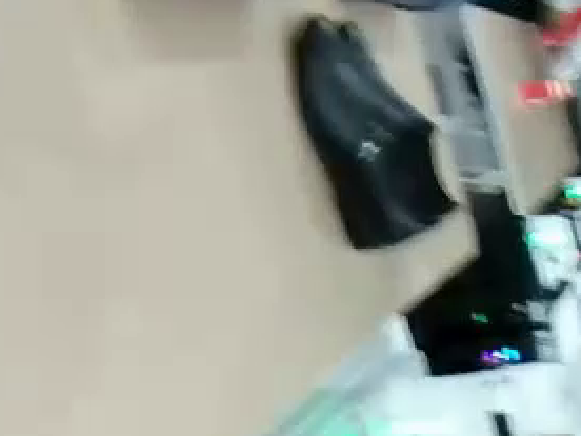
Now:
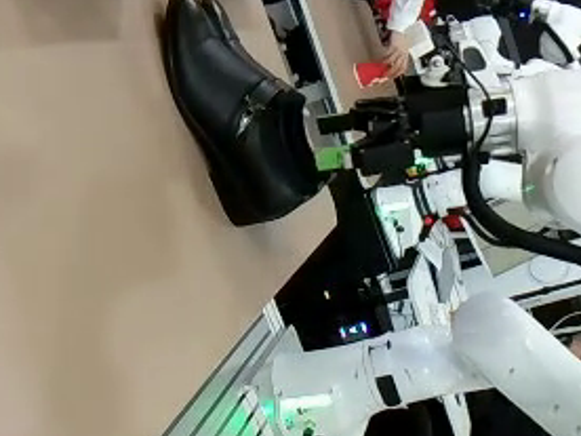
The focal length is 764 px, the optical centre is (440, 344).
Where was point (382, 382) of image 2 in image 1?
[498, 417]
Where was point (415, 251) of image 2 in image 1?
[566, 283]
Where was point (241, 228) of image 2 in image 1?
[360, 251]
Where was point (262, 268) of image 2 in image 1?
[379, 292]
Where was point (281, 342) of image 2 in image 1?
[399, 366]
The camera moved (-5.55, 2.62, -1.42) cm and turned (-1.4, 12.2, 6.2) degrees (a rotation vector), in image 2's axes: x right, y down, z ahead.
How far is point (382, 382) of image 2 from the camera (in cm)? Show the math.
Match in image 1: (498, 417)
Lens distortion: small
Corrected for the turn = (498, 417) rotated by (1.4, -12.2, -6.2) degrees = (342, 401)
Parallax in x = 342 - 382 = -40 px
Pixels from centre = 342 - 440 = -98 px
Depth = (focal length · move right - pixels from centre · move ahead) / parallax = (764 · (-5.55) - (-98) · (-1.42)) / (-40) = (-4240.2 - 139.16) / (-40) = -4379.36 / (-40) = 109.5 cm
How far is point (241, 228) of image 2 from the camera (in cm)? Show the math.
Match in image 1: (360, 251)
Lens distortion: too large to triangulate
Estimated depth ≈ 82.5 cm
